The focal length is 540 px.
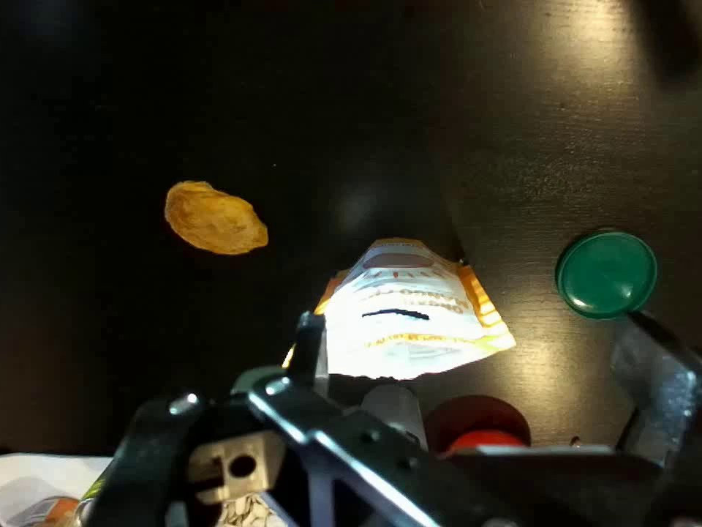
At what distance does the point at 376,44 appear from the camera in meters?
0.43

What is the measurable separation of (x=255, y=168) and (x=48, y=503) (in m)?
0.47

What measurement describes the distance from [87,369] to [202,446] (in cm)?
54.3

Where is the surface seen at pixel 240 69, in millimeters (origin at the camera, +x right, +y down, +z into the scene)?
(-91, -160, 448)

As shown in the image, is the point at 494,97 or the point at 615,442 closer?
the point at 494,97

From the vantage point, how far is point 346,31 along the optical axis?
16.94 inches

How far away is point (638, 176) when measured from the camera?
0.45m

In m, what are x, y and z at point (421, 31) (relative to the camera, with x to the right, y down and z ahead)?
(0.056, -0.184, 0.425)

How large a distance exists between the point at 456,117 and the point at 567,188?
0.12 m

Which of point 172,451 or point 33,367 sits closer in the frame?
point 172,451

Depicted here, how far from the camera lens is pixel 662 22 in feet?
1.34

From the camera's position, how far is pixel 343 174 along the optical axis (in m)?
0.47

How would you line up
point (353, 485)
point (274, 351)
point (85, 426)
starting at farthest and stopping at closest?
1. point (85, 426)
2. point (274, 351)
3. point (353, 485)

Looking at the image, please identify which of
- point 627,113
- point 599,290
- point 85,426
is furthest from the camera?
point 85,426

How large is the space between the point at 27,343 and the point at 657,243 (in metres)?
0.63

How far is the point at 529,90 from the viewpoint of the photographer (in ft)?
1.43

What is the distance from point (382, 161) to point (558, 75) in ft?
0.52

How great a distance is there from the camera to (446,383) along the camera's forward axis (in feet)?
1.79

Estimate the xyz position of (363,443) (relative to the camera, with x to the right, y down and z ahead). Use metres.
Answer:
(0.002, 0.030, 0.090)

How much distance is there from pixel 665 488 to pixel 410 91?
40.9 centimetres

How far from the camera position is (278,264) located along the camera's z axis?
1.679 feet

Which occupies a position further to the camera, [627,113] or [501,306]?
[501,306]

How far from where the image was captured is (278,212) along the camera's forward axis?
492 millimetres
